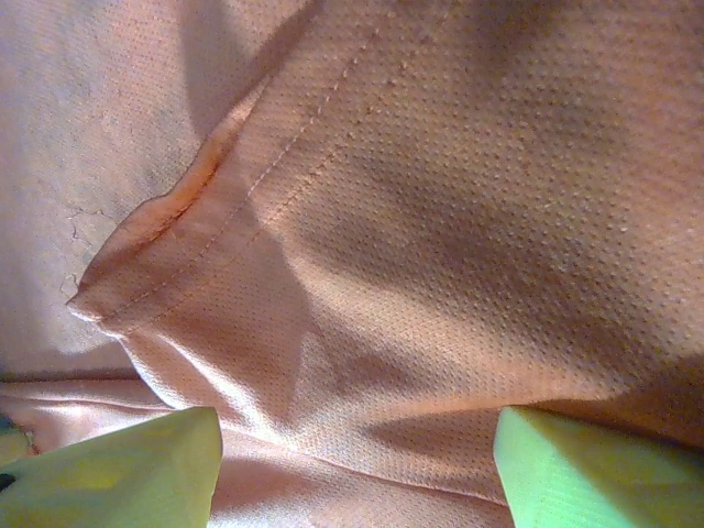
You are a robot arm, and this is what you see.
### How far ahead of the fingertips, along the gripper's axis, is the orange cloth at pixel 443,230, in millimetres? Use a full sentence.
To be level with the orange cloth at pixel 443,230, the gripper must still advance 10 millimetres.

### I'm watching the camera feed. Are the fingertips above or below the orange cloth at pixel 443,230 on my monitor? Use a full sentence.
The fingertips appear below the orange cloth at pixel 443,230 in the image.

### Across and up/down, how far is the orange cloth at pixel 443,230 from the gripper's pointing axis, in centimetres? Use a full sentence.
The in-plane displacement from the gripper axis to the orange cloth at pixel 443,230 amounts to 1.6 centimetres to the right and 4.2 centimetres up.

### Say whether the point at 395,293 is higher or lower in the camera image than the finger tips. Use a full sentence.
The point at 395,293 is higher in the camera image.

